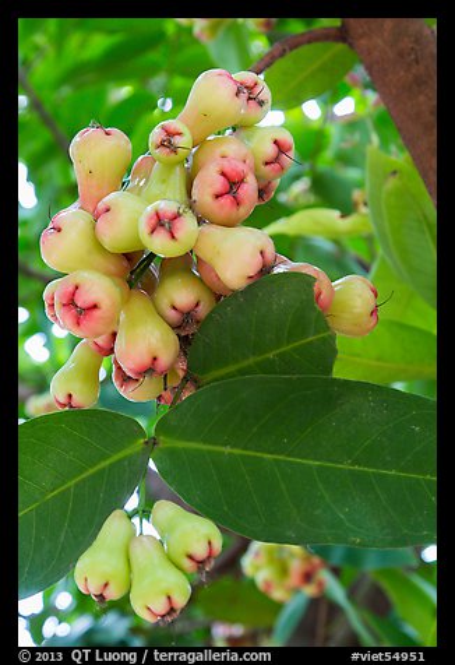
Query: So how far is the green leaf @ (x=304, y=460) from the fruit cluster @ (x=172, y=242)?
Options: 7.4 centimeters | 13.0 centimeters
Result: 13.0 centimeters
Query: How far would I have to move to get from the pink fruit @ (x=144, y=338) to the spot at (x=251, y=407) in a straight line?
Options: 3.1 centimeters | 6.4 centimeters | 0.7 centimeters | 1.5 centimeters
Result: 6.4 centimeters
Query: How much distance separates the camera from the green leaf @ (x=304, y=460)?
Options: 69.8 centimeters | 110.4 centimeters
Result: 69.8 centimeters
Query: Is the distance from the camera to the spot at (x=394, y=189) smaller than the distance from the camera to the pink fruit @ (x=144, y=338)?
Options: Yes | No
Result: No
